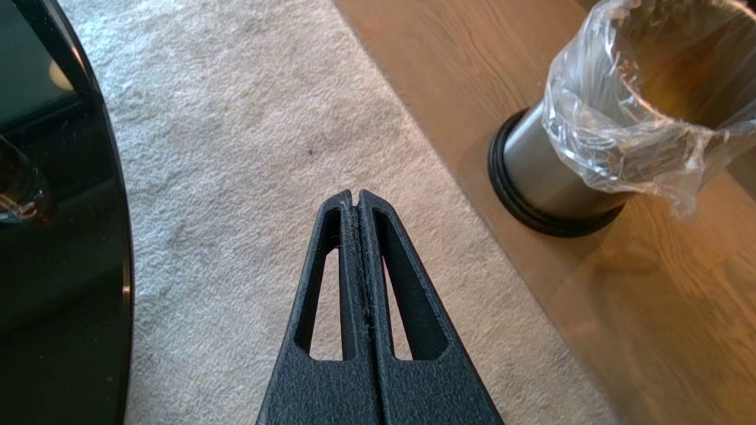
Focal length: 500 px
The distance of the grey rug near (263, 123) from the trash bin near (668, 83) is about 576 mm.
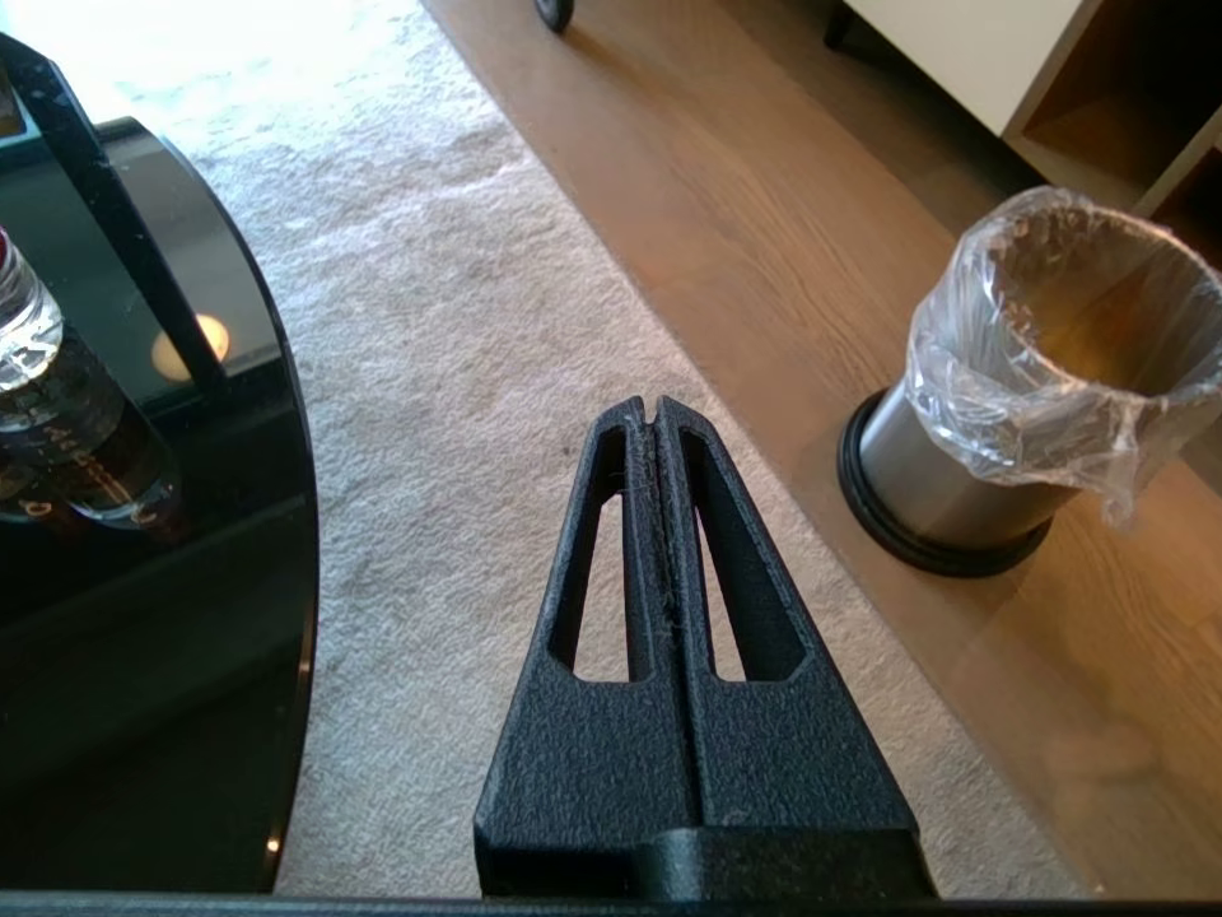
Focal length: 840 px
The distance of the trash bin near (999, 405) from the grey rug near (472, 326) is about 574 mm.
